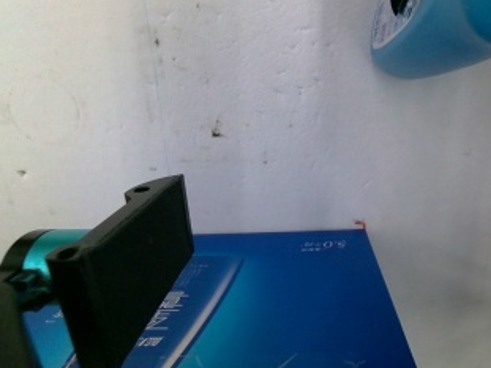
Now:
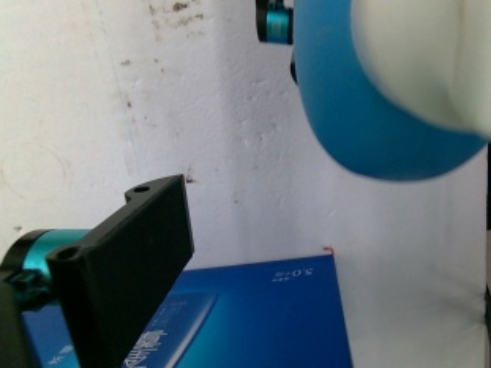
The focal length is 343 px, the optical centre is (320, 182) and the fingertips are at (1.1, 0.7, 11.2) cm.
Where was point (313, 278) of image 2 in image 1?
[347, 252]
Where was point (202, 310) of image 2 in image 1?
[226, 275]
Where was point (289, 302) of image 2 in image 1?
[324, 273]
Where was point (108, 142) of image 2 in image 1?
[129, 84]
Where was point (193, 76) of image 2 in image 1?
[232, 16]
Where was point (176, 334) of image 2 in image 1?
[198, 297]
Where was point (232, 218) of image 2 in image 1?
[259, 180]
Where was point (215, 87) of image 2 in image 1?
[255, 31]
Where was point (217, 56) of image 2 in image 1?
out of view
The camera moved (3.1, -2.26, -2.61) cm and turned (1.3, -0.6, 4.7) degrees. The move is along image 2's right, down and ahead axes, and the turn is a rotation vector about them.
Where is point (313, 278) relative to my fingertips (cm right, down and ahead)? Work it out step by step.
Same point in image 1: (347, 252)
Lens distortion: small
Without the rotation = (347, 252) rotated by (-1.3, 0.6, -4.7) degrees = (357, 258)
Parallax in x = 357 − 313 = 44 px
Pixels from centre = 357 − 320 = 37 px
Depth = (focal length × move right − pixels from centre × move ahead) / parallax = (343 × 3.1 − 37 × (-2.61)) / 44 = (1063.3 − (-96.57)) / 44 = 1159.87 / 44 = 26.4 cm
Right of the camera = (x − centre x) × depth / focal length = (313 − 320) × 26.4 / 343 = -0.5 cm
Down from the camera = (y − centre y) × depth / focal length = (278 − 182) × 26.4 / 343 = 7.4 cm
Offset = (right, down, depth) − fingertips = (-0.5, 7.4, 26.4) − (1.1, 0.7, 11.2) = (-1.6, 6.7, 15.2) cm
Between the fingers? no
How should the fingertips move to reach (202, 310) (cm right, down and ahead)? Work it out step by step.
Same point in image 1: (226, 275)
Lens distortion: small
Without the rotation = (226, 275) rotated by (-1.3, 0.6, -4.7) degrees = (238, 290)
Parallax in x = 238 − 202 = 36 px
Pixels from centre = 238 − 320 = -82 px
Depth = (focal length × move right − pixels from centre × move ahead) / parallax = (343 × 3.1 − (-82) × (-2.61)) / 36 = (1063.3 − 214.02) / 36 = 849.28 / 36 = 23.6 cm
Right of the camera = (x − centre x) × depth / focal length = (202 − 320) × 23.6 / 343 = -8.1 cm
Down from the camera = (y − centre y) × depth / focal length = (310 − 182) × 23.6 / 343 = 8.8 cm
Offset = (right, down, depth) − fingertips = (-8.1, 8.8, 23.6) − (1.1, 0.7, 11.2) = (-9.2, 8.1, 12.4) cm
Between the fingers? no
